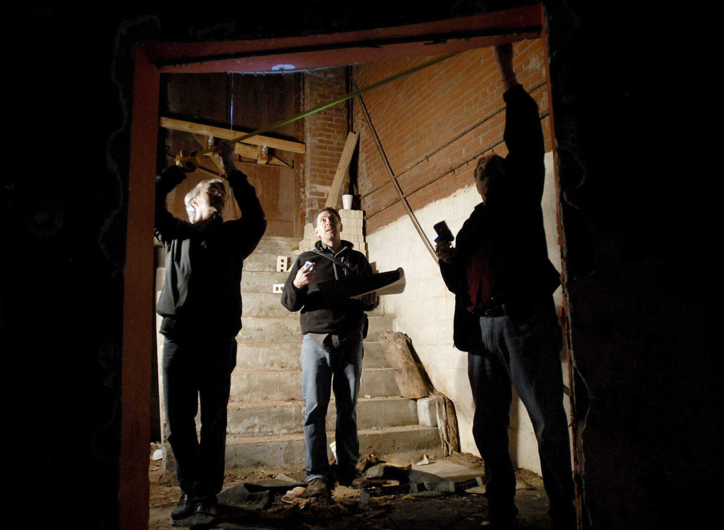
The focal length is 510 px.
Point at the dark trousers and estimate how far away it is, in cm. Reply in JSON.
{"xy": [539, 397], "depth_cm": 197.0}
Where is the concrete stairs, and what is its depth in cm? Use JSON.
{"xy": [281, 380], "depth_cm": 335.7}
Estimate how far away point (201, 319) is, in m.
2.276
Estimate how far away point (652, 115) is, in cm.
156.1
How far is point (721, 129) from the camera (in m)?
1.532
